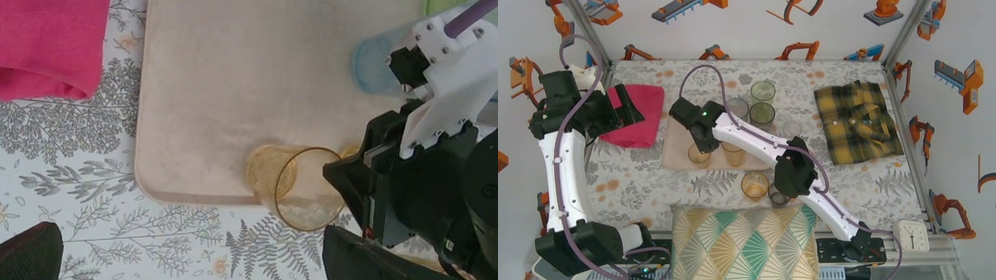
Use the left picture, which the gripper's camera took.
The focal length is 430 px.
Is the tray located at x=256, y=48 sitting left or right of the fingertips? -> right
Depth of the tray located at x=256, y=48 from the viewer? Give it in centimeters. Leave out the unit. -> 40.9
